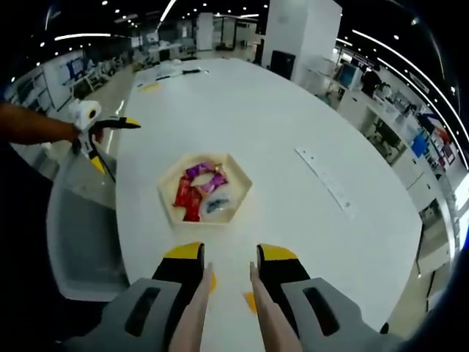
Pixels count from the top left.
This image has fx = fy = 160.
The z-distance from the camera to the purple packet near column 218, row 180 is 37 centimeters.
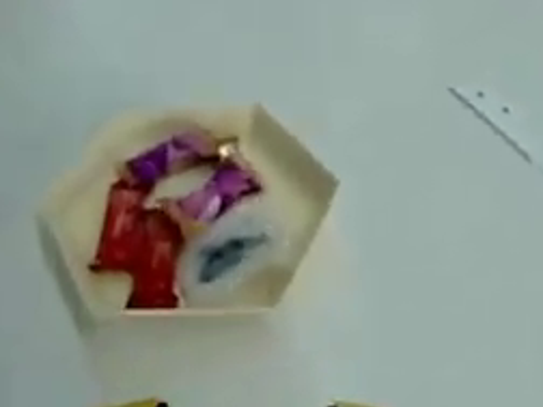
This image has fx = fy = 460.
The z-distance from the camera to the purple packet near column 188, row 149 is 37 centimeters.
